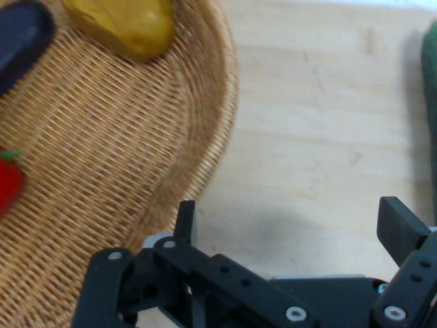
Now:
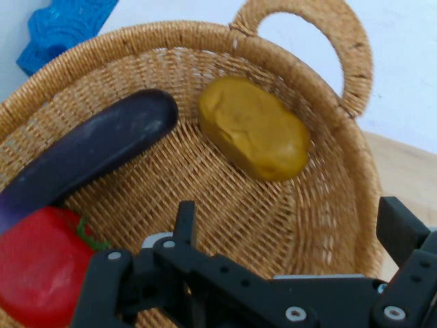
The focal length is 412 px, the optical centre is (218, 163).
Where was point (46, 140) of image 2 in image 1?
out of view
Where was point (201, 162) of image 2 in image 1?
[89, 61]
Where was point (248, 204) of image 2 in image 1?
[141, 88]
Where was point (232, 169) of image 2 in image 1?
[119, 59]
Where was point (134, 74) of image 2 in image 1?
out of view
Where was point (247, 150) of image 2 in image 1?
[113, 27]
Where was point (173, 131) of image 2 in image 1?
[56, 39]
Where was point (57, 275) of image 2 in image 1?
out of view
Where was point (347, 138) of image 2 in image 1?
out of view
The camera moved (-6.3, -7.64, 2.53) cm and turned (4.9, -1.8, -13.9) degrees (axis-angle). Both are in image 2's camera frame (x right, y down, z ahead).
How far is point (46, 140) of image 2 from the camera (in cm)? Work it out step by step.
In image 1: out of view, so can't triangulate
Depth by eye ≈ 32.3 cm
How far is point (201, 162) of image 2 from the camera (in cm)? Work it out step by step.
In image 1: (89, 61)
Lens distortion: small
Corrected for the turn = (89, 61) rotated by (-4.9, 1.8, 13.9) degrees = (129, 73)
Shift in y = 73 − 162 = -89 px
Pixels from centre = 73 − 163 = -90 px
Depth = (focal length × move down − pixels from centre × move ahead) ÷ shift = (412 × (-7.64) − (-90) × 2.53) ÷ (-89) = (-3147.68 − (-227.7)) ÷ (-89) = -2919.98 ÷ (-89) = 32.8 cm
